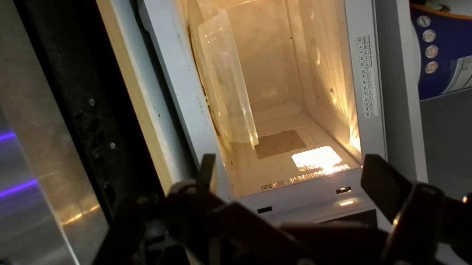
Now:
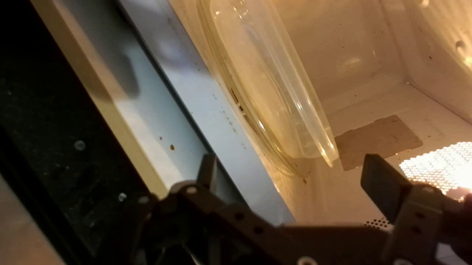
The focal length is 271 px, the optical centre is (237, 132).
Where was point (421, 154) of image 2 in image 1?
[304, 151]
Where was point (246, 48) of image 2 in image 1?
[217, 63]
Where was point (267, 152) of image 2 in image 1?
[216, 132]
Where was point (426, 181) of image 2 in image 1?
[304, 164]
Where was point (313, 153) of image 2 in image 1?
[244, 140]
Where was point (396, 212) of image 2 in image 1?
on the gripper
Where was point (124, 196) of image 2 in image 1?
[114, 145]
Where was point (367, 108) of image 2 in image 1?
[277, 123]
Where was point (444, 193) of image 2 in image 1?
[312, 170]
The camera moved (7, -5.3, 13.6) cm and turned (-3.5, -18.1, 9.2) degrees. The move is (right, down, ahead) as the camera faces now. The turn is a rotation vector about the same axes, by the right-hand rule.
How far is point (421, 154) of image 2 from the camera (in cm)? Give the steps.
In image 1: (304, 151)
Lens distortion: small
Without the rotation = (304, 151) rotated by (3.5, 18.1, -9.2) degrees = (407, 116)
Parallax in y = 116 - 154 = -38 px
Pixels from centre = 116 - 132 = -16 px
Depth = (focal length * move down - pixels from centre * move ahead) / parallax = (271 * (-5.3) - (-16) * 13.6) / (-38) = (-1436.3 - (-217.6)) / (-38) = -1218.7 / (-38) = 32.1 cm
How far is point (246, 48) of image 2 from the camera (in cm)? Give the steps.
In image 1: (217, 63)
Lens distortion: small
Without the rotation = (217, 63) rotated by (3.5, 18.1, -9.2) degrees = (291, 41)
Parallax in x = 291 - 246 = 45 px
Pixels from centre = 291 - 237 = 54 px
Depth = (focal length * move right - pixels from centre * move ahead) / parallax = (271 * 7 - 54 * 13.6) / 45 = (1897 - 734.4) / 45 = 1162.6 / 45 = 25.8 cm
